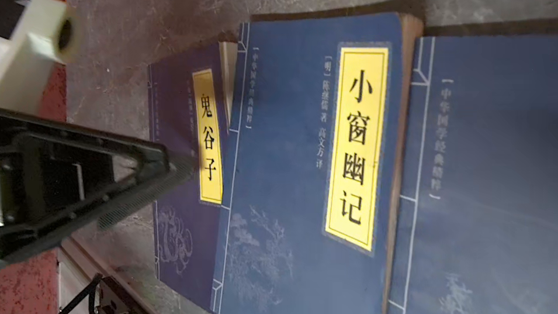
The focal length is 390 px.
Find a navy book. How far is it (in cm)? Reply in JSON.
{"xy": [190, 78], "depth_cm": 30.6}
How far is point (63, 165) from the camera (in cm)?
19.1
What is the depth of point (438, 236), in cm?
17.5
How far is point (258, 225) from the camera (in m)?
0.253
